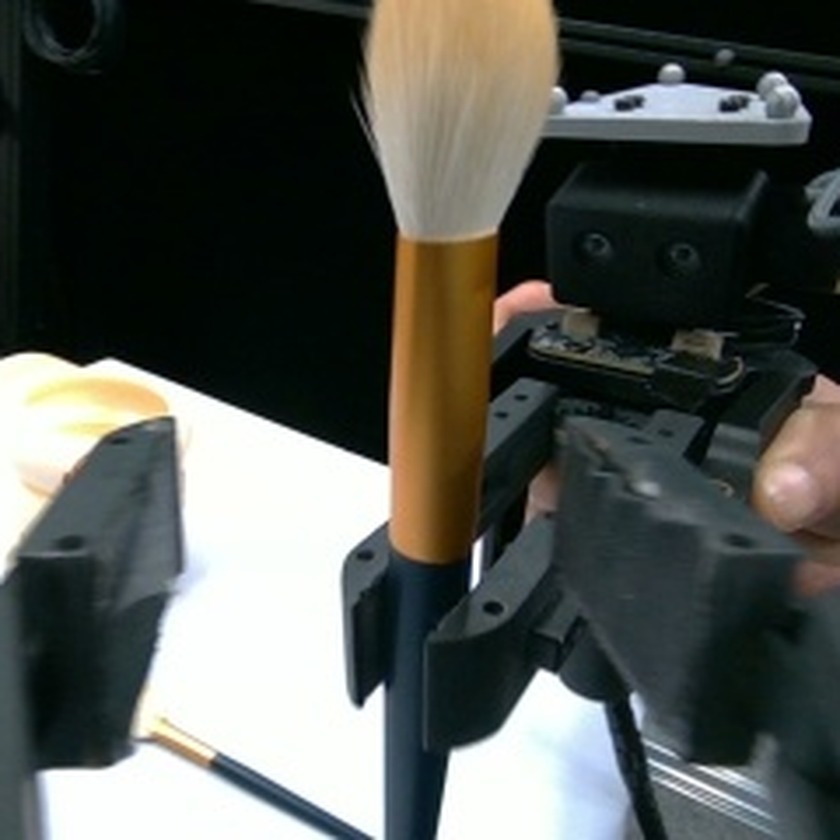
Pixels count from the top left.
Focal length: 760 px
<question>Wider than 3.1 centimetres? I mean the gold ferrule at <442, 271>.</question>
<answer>nope</answer>
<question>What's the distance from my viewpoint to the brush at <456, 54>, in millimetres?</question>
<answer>77 millimetres</answer>
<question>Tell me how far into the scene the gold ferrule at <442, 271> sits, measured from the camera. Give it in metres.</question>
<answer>0.103 metres</answer>
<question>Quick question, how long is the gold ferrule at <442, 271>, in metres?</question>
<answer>0.047 metres</answer>
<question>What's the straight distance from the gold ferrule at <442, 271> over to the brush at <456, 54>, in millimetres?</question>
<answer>31 millimetres</answer>
